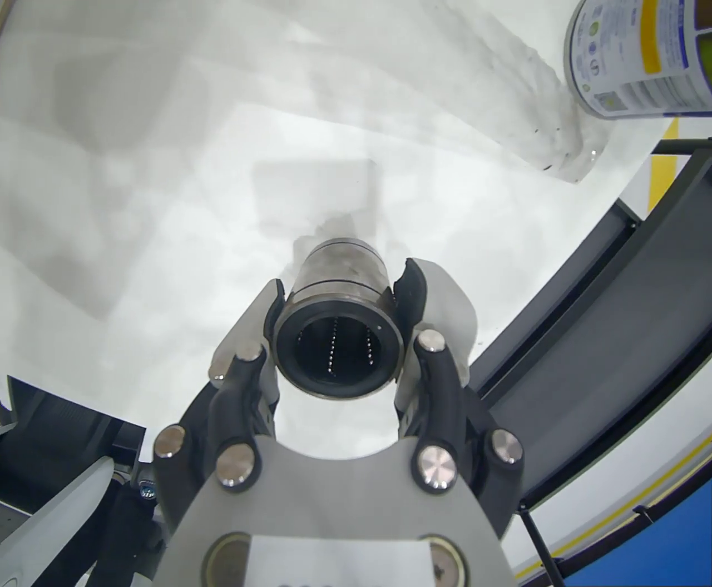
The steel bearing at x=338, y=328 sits 115 mm from the camera.
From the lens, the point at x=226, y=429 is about 67 mm away.
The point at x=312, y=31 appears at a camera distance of 112 mm.
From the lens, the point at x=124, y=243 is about 156 mm away.
